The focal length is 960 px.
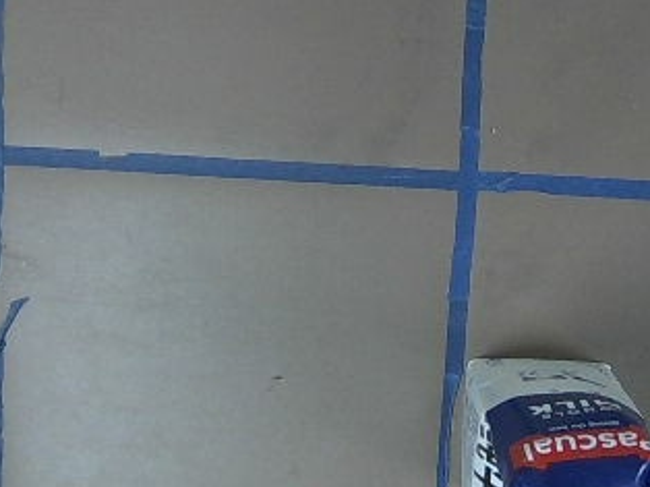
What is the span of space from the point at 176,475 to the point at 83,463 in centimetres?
5.1

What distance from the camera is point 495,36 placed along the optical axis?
1.572 ft

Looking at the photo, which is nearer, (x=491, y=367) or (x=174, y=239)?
(x=491, y=367)

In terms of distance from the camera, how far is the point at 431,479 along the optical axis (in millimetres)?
509

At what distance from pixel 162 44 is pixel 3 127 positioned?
0.09 meters

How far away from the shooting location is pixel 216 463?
1.713 feet

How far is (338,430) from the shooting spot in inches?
20.15

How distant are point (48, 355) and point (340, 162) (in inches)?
7.34

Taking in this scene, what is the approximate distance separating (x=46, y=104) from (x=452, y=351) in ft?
0.80

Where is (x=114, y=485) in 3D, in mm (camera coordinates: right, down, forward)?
(-113, 131, 531)

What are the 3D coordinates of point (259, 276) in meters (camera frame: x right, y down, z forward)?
(-0.034, 0.017, 0.508)

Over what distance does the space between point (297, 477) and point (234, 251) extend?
126mm

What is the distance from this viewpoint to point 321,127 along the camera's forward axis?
495mm

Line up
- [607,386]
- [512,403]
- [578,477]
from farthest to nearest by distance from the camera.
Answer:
1. [607,386]
2. [512,403]
3. [578,477]

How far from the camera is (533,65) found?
47.8 centimetres

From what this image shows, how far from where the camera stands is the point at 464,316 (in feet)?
1.63

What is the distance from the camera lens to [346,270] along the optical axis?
0.50 m

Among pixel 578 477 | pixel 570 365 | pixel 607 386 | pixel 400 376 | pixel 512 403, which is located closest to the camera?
pixel 578 477

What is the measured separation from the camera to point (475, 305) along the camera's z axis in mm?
496

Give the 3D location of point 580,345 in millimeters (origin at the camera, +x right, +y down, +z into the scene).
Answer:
(133, 53, 491)

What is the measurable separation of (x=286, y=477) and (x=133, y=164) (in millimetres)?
183

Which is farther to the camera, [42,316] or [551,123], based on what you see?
[42,316]

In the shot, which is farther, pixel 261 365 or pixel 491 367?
pixel 261 365
